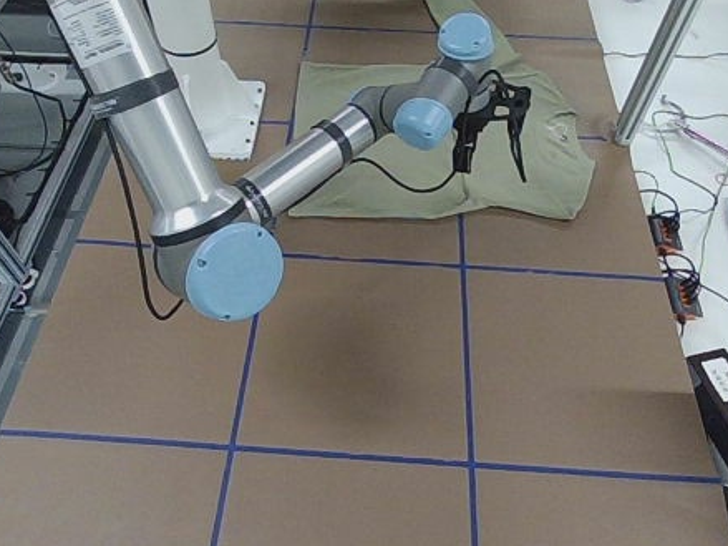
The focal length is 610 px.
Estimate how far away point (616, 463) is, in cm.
100.8
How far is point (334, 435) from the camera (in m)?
1.03
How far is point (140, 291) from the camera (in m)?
1.20
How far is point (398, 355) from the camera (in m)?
1.12
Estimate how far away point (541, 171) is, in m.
1.40
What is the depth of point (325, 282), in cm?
121.6
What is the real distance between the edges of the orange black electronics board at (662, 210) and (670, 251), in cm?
9.2
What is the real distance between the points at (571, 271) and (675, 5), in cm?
53.9
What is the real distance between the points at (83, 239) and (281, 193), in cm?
59.6
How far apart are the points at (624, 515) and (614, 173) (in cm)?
76.7
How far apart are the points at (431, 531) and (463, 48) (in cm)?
71.9
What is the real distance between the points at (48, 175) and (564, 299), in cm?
202.2
